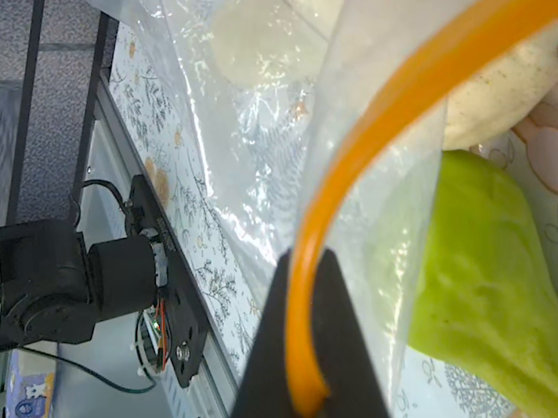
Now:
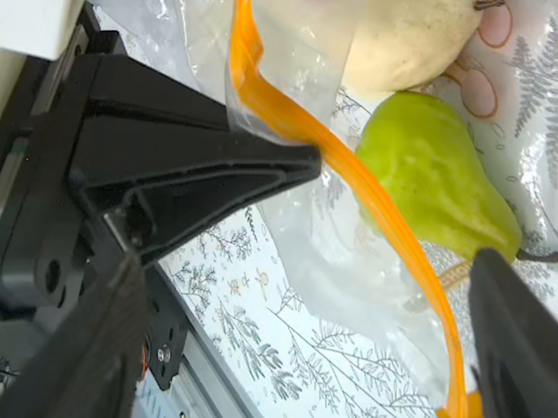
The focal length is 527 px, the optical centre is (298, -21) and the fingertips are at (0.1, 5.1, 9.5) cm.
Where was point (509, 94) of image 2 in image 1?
out of view
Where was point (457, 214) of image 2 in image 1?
[504, 350]
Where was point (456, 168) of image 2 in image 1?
[512, 294]
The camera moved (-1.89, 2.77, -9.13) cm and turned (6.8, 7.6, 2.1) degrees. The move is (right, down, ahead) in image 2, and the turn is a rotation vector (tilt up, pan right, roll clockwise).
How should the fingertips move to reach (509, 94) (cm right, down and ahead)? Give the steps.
In image 1: out of view, so can't triangulate
Estimated depth ~ 28.0 cm
Right of the camera ~ 11.2 cm
Down from the camera ~ 5.7 cm
Offset = (right, down, depth) - fingertips = (11.2, 5.7, 28.0) - (0.1, 5.1, 9.5) = (11.1, 0.6, 18.5) cm
Between the fingers? no
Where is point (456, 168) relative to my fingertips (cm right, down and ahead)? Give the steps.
In image 1: (512, 294)
Lens distortion: small
With the camera's turn undone = (512, 294) rotated by (-6.8, -7.6, -2.1) degrees = (461, 361)
Parallax in y = 361 - 168 = 193 px
Pixels from centre = 361 - (-21) = 382 px
Depth = (focal length * move down - pixels from centre * move ahead) / parallax = (527 * 2.77 - 382 * (-9.13)) / 193 = (1459.79 - (-3487.66)) / 193 = 4947.45 / 193 = 25.6 cm
Right of the camera ~ 7.7 cm
Down from the camera ~ 8.6 cm
Offset = (right, down, depth) - fingertips = (7.7, 8.6, 25.6) - (0.1, 5.1, 9.5) = (7.6, 3.5, 16.1) cm
Between the fingers? no
